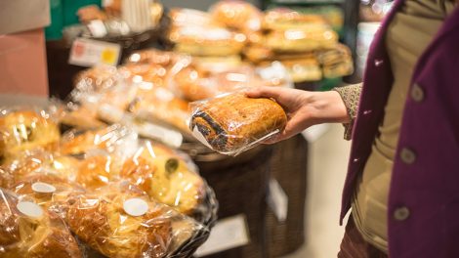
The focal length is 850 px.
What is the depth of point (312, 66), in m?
2.355
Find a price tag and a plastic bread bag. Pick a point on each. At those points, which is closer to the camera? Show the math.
Price tag: at (94, 53), depth ≈ 209.9 cm
Plastic bread bag: at (235, 121), depth ≈ 136.4 cm
Comparison: 136.4 < 209.9
Answer: plastic bread bag
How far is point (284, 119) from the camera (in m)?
1.419
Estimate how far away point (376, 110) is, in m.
1.241
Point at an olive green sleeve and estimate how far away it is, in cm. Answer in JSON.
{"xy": [350, 105], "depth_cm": 137.6}
